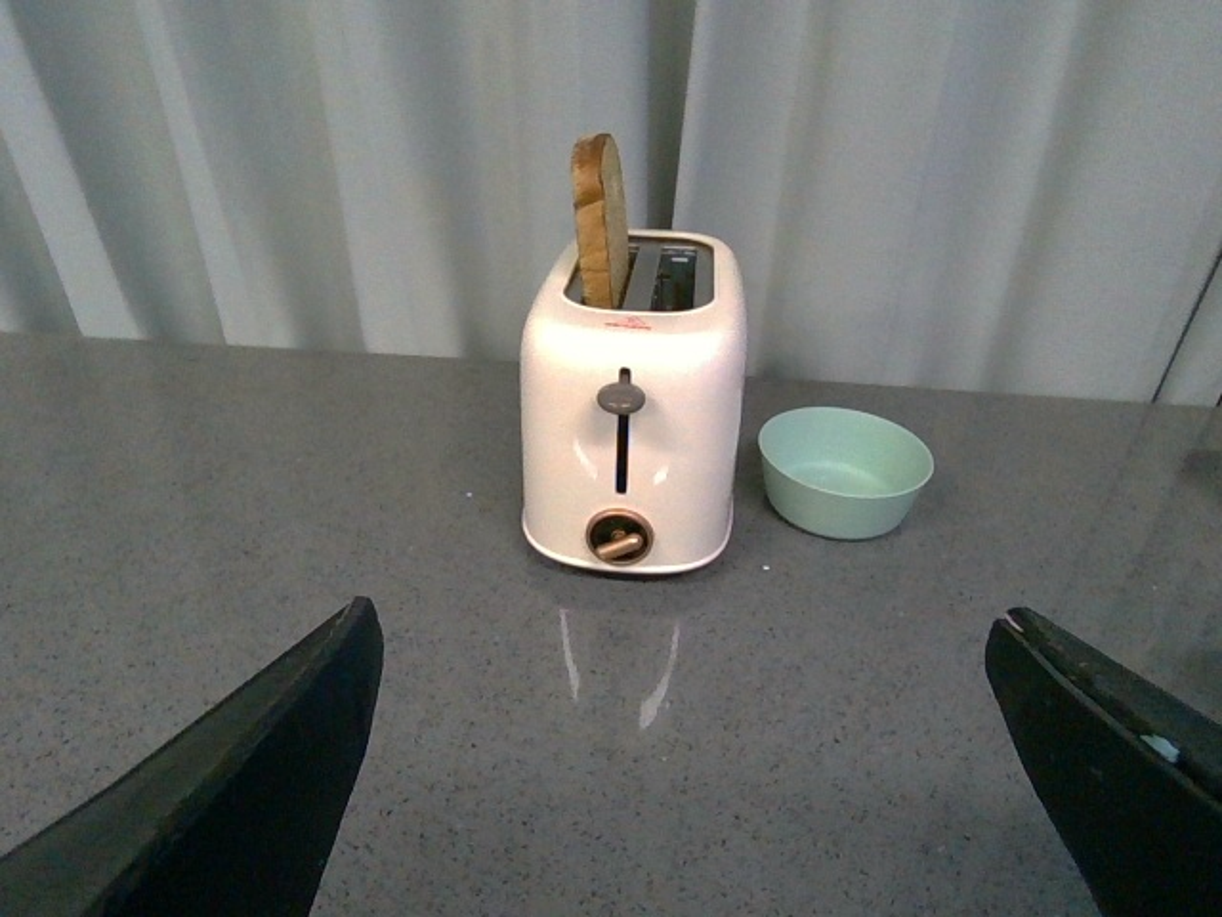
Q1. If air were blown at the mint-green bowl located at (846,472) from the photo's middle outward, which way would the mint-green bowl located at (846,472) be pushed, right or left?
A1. right

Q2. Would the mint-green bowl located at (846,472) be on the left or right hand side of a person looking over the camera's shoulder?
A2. right

